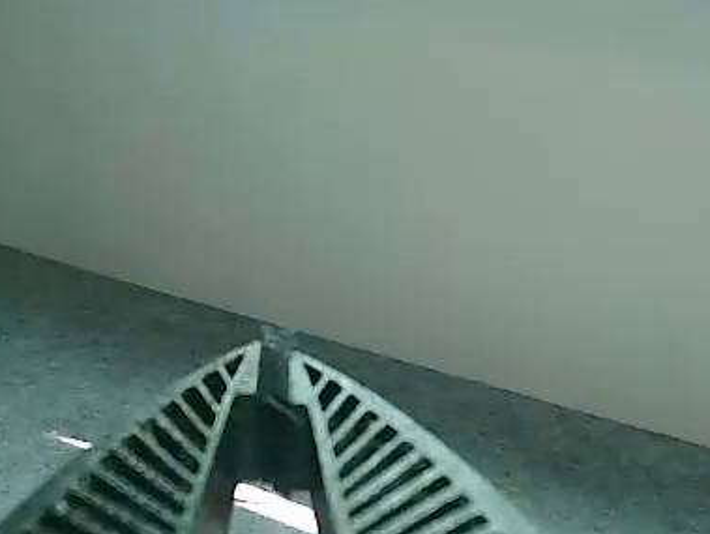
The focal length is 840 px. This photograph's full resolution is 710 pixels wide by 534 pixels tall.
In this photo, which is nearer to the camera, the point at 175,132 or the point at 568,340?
the point at 568,340

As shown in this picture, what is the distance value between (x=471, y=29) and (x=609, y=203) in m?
0.116

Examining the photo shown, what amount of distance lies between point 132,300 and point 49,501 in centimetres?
43.5

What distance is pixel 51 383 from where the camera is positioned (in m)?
0.417

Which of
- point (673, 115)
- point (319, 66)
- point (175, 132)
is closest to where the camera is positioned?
point (673, 115)

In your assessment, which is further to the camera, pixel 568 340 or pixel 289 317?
pixel 289 317

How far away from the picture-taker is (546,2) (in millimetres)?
422

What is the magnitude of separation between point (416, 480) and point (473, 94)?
37.4 centimetres

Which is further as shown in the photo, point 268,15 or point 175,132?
point 175,132

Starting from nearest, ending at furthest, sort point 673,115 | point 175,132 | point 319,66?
point 673,115 < point 319,66 < point 175,132

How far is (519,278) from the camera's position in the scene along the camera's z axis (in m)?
0.471

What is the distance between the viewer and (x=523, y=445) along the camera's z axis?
1.416 feet

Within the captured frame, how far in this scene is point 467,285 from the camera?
482 mm

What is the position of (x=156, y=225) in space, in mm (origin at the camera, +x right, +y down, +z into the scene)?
(-128, -26, 540)

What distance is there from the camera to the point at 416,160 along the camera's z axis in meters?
0.470

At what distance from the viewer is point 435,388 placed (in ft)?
1.541

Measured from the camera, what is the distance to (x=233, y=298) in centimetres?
53.7

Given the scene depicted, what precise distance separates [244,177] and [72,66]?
0.135 metres

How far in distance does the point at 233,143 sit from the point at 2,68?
17.2 cm

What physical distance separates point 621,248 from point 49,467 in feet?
0.974

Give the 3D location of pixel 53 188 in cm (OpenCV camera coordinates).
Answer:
(-20.2, -5.3, 55.8)

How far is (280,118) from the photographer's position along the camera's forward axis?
489mm

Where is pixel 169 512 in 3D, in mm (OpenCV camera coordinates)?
(-20, 26, 92)
